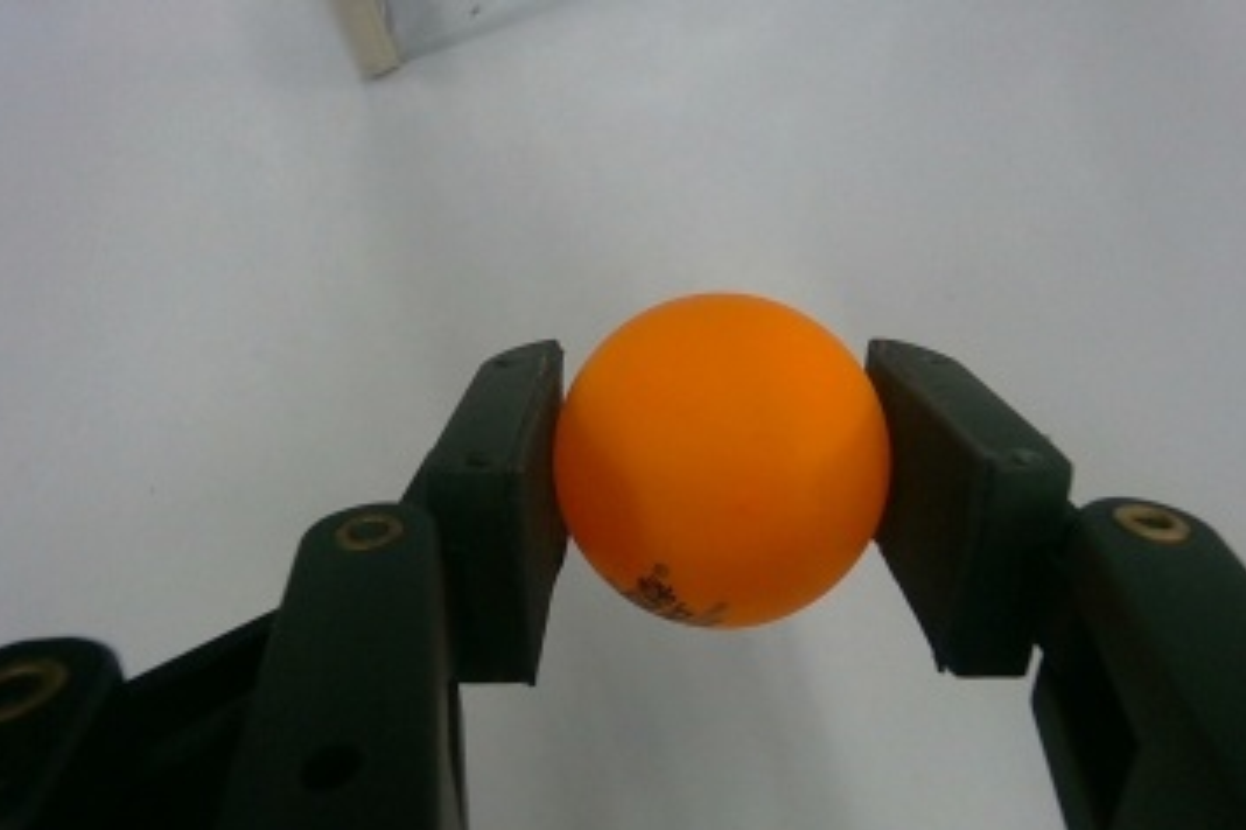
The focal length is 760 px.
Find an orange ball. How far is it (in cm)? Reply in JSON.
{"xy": [719, 443], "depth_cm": 8.7}
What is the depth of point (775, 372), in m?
0.090
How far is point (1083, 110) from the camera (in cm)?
19.2
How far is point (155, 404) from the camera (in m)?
0.207
